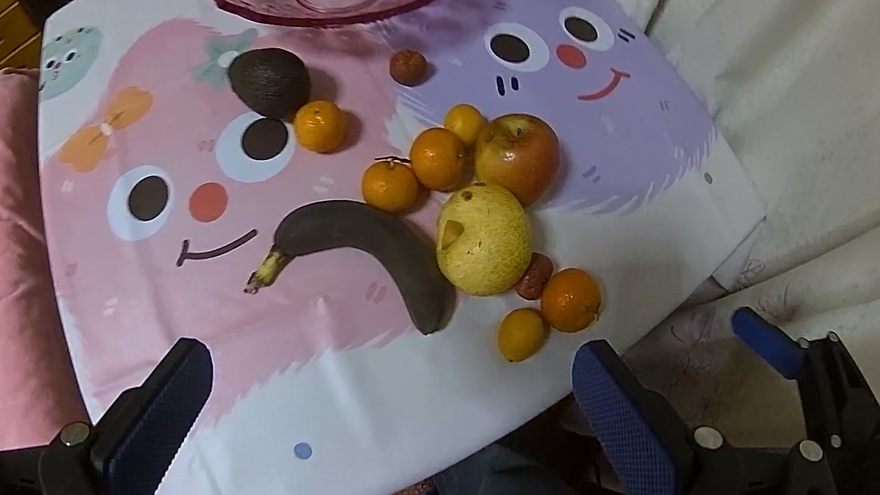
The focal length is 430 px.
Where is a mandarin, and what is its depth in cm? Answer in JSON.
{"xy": [320, 125], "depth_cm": 31.0}
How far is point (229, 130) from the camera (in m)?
0.34
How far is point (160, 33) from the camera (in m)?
0.39
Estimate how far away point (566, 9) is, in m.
0.41
